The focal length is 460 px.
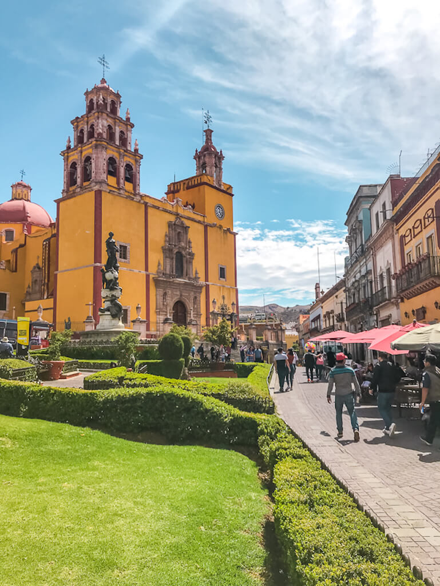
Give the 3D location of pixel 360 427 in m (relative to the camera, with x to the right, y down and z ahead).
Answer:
(2.75, 2.64, 9.01)

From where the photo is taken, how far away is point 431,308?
1762 centimetres

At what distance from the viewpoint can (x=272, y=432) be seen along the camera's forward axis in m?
6.98

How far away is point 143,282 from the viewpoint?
3488 centimetres

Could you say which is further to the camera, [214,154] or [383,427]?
[214,154]

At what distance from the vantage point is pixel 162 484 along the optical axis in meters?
5.27

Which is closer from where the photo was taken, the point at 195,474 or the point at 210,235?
the point at 195,474

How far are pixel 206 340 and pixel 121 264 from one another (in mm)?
8297

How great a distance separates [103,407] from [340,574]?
5917 millimetres

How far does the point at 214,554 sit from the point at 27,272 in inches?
1573

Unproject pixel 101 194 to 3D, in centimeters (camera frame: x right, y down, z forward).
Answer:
(-831, -688, 3228)

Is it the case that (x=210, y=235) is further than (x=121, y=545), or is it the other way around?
(x=210, y=235)

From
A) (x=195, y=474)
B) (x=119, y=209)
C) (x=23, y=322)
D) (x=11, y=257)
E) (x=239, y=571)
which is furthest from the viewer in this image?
(x=11, y=257)

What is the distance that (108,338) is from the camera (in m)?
22.0

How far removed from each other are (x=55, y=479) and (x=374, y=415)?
24.7ft

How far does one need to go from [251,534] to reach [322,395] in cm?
1024

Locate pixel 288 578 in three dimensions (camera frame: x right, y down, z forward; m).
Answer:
(0.52, 2.14, 3.46)

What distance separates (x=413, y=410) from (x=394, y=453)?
3.76m

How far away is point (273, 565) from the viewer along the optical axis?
3.83 metres

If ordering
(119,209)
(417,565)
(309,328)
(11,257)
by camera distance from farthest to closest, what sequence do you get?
(309,328), (11,257), (119,209), (417,565)

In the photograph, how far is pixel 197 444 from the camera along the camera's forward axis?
7555mm

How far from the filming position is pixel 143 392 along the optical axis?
812 centimetres

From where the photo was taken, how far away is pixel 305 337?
6900 cm
